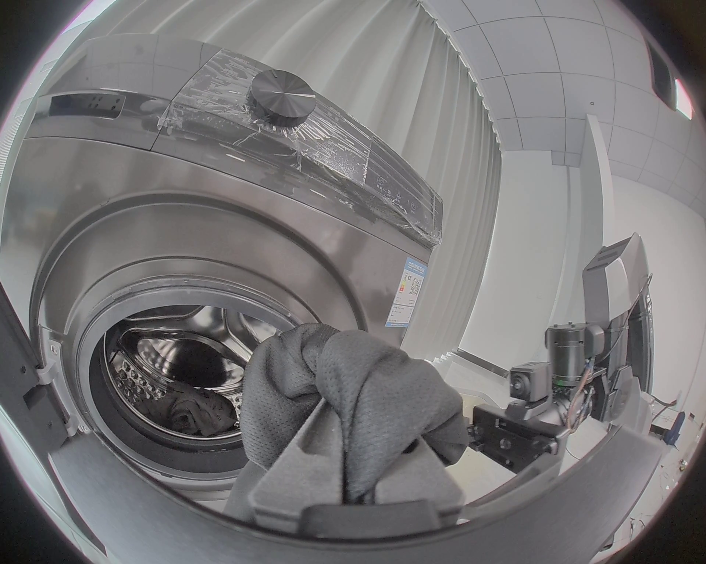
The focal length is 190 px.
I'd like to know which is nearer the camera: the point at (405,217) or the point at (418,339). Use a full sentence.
The point at (405,217) and the point at (418,339) differ in depth, and the closer of them is the point at (405,217).
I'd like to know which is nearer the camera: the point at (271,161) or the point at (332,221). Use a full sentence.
The point at (271,161) and the point at (332,221) differ in depth, and the closer of them is the point at (271,161).
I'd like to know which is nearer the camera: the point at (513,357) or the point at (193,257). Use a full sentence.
The point at (513,357) and the point at (193,257) differ in depth, and the closer of them is the point at (193,257).
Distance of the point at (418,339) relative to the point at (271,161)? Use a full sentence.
The distance separating the point at (271,161) and the point at (418,339) is roughly 142 centimetres.
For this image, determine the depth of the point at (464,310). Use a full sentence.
The range from the camera to the point at (464,310) is 185 centimetres.
